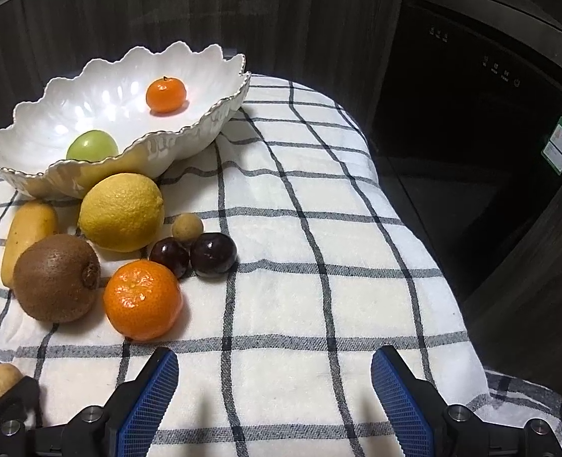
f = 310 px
Question: Pixel (x=328, y=364) from the black built-in appliance at (x=486, y=85), distance (cm)?
Answer: 50.3 cm.

Question: ok so the black built-in appliance at (x=486, y=85) and pixel (x=328, y=364), which one is further away from the camera in this shot
Answer: The black built-in appliance at (x=486, y=85).

Question: Pixel (x=227, y=69) and pixel (x=422, y=363): distance (cm)?
Answer: 33.7 cm.

Question: pixel (x=313, y=203) vs pixel (x=433, y=199), which is further away
Answer: Pixel (x=433, y=199).

Question: So how far away from us is pixel (x=459, y=387) in this picture (cm)?
Answer: 15.1 cm.

Question: For this image, determine the depth of pixel (x=126, y=372). I need it in cm.
Answer: 14.7 cm.

Question: Tell me the distance between pixel (x=459, y=387) and pixel (x=126, y=372). I need it in cm.
Answer: 20.1 cm.

Question: Can you measure pixel (x=433, y=199) to pixel (x=313, y=203) (cm)?
Answer: 46.7 cm.

